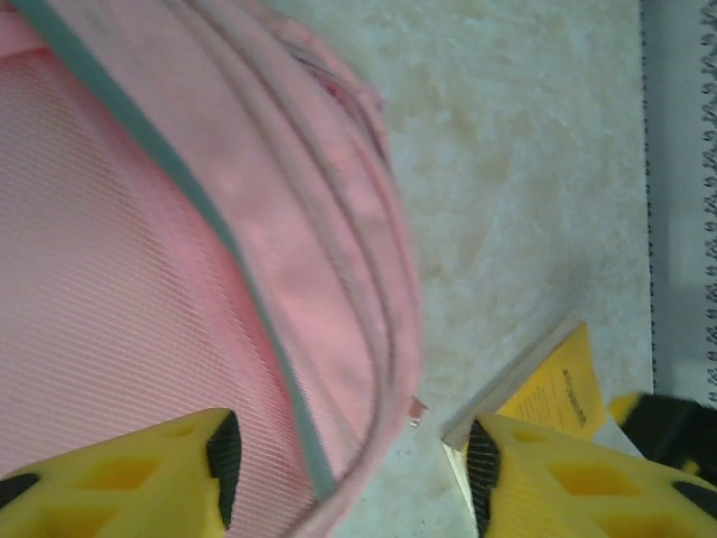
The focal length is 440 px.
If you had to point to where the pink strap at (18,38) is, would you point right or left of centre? left
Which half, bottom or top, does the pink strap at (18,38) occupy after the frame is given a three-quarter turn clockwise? bottom
